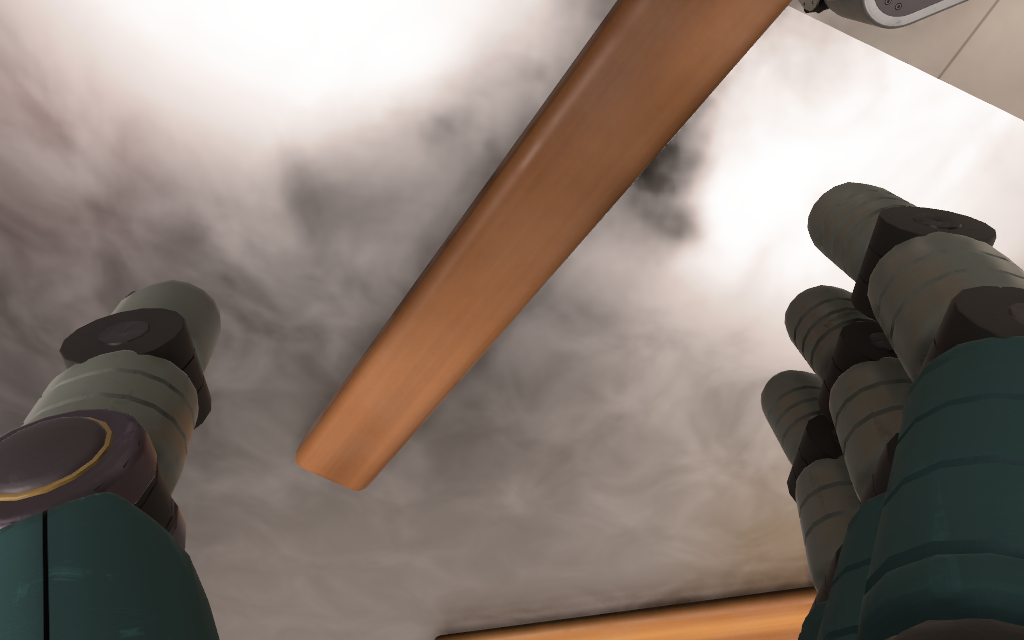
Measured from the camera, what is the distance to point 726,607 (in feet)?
1.447

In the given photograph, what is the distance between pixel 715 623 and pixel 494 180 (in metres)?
0.400

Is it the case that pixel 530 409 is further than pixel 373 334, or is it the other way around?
pixel 530 409

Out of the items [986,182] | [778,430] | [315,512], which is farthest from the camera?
[315,512]

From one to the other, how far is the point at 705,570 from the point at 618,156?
342 mm

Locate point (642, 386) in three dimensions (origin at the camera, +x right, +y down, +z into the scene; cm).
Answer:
(7.6, 3.9, 33.0)

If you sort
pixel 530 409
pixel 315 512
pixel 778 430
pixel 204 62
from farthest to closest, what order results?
1. pixel 315 512
2. pixel 530 409
3. pixel 204 62
4. pixel 778 430

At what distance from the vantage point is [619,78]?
21.5 cm

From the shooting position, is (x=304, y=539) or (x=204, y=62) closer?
(x=204, y=62)

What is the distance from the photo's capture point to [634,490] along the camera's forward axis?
0.381 metres

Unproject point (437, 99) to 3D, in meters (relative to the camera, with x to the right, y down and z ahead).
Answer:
(-0.032, -0.094, 0.243)

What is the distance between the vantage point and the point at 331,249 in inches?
11.21

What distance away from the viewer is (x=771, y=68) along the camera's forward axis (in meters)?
0.233

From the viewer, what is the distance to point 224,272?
29.4 cm

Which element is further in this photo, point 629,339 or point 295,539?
point 295,539

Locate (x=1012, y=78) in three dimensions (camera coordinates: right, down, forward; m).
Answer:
(0.919, -0.444, 1.041)

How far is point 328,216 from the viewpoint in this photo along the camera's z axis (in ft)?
0.901

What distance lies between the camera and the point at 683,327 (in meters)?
0.306

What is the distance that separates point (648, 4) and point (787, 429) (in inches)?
6.24

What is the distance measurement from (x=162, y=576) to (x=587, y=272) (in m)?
0.225

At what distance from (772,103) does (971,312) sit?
0.167m

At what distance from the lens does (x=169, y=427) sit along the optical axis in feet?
0.465

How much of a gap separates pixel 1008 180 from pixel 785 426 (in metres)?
0.171
